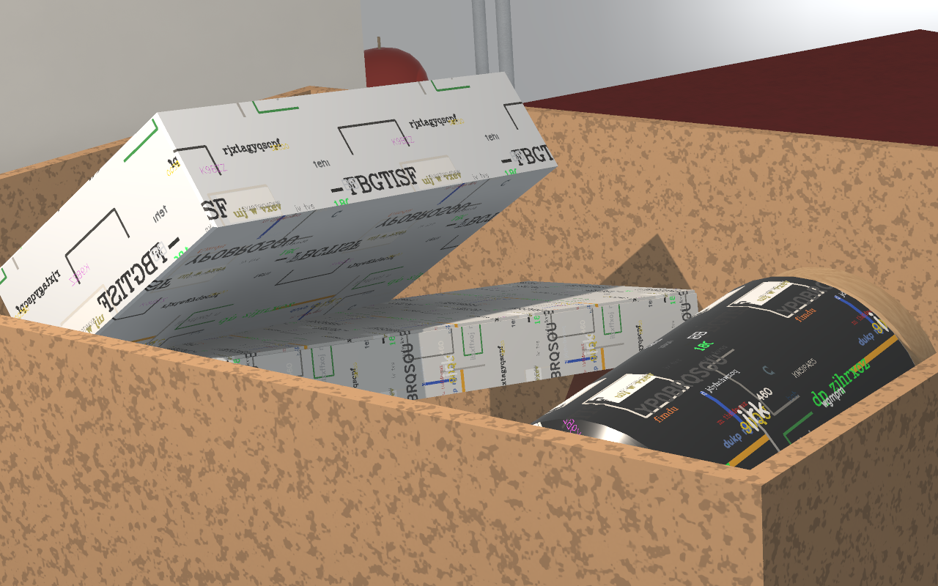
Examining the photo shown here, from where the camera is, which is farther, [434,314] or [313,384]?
[434,314]

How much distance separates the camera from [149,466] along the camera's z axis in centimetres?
58.7

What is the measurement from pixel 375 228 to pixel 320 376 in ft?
0.191

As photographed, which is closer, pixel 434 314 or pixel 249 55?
pixel 434 314

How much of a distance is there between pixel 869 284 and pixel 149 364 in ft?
0.730

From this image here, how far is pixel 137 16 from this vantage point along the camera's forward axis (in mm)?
1555

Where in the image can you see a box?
(277, 209)

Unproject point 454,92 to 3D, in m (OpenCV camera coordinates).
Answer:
(-0.005, -0.067, 0.722)

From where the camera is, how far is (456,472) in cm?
51.6

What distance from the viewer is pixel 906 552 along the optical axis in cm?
52.4

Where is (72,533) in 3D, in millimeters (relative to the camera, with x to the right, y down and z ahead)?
(-114, 69, 617)

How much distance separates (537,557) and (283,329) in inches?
9.30

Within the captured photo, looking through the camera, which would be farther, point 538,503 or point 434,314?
point 434,314

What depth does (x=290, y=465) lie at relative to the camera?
21.74 inches

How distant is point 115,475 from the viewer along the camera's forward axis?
598 millimetres

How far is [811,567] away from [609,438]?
9.0 centimetres

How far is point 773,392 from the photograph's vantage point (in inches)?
23.33

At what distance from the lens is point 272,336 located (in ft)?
2.305
